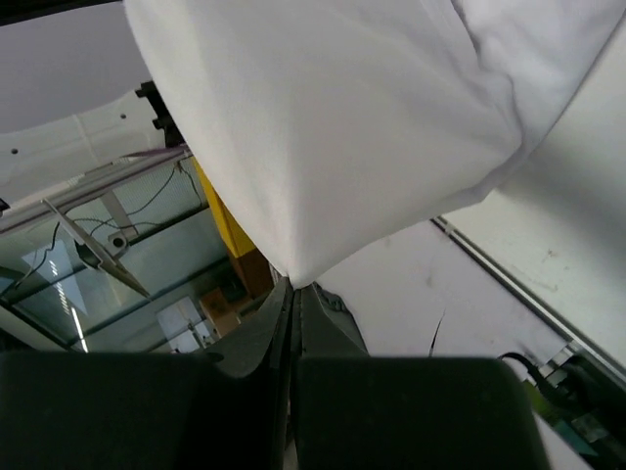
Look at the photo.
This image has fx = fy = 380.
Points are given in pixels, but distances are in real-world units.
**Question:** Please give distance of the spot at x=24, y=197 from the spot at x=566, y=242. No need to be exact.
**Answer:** 56 cm.

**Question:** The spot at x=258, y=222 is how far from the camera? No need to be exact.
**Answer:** 15 cm.

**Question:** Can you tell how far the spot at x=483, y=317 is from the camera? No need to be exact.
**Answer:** 35 cm.

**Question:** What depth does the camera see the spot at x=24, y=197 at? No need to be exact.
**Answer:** 46 cm.

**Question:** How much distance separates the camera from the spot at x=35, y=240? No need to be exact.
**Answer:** 292 cm.

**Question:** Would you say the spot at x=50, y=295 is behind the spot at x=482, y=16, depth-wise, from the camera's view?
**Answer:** Yes.

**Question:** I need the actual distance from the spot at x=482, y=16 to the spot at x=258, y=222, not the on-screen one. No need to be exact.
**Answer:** 18 cm.

